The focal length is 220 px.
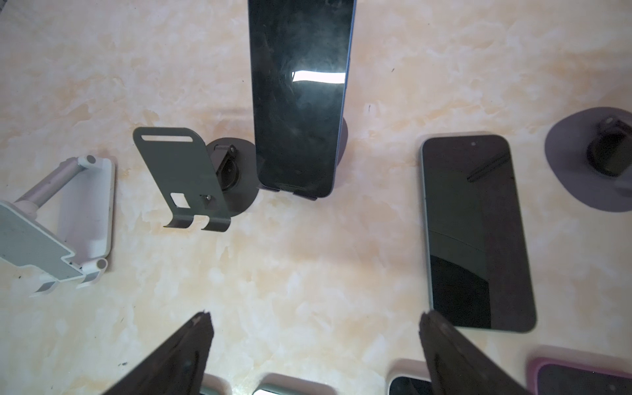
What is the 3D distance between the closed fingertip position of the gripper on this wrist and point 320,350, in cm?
11.3

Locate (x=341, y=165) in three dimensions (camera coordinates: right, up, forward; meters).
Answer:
(0.027, 0.030, 0.219)

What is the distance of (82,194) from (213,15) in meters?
0.264

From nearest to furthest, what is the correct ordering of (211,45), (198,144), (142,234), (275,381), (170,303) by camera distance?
1. (198,144)
2. (275,381)
3. (170,303)
4. (142,234)
5. (211,45)

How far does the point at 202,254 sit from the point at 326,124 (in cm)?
16.9

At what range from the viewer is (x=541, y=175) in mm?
188

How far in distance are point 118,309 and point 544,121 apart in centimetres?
43.6

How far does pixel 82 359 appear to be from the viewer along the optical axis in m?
0.216

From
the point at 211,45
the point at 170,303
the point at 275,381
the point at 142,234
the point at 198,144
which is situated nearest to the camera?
the point at 198,144

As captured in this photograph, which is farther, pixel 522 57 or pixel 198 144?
pixel 522 57

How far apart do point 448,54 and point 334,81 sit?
159 mm

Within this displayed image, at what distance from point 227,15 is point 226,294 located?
1.066ft

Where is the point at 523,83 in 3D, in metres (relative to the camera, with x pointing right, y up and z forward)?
(0.198, 0.101, 0.208)

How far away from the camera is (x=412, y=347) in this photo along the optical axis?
174 mm

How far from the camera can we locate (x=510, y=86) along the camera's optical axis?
0.210 metres

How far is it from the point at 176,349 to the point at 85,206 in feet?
0.901

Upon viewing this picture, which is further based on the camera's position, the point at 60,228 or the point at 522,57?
the point at 60,228

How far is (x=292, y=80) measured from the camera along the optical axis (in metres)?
0.159

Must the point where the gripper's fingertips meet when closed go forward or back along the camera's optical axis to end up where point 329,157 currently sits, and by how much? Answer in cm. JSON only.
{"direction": "forward", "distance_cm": 8.3}

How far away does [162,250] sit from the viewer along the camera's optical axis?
0.751ft

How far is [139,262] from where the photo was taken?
9.05 inches

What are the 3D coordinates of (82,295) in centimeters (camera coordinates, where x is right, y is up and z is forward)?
(-24.3, -9.5, 23.2)

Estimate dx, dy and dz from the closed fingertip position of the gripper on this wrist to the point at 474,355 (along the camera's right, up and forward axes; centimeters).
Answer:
(4.9, 0.6, -2.8)

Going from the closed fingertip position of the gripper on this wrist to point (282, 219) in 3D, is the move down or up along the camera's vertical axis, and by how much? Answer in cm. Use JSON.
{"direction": "up", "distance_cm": 3.1}

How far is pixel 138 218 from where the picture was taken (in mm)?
243

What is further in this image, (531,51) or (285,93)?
(531,51)

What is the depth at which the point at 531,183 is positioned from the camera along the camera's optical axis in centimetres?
18.8
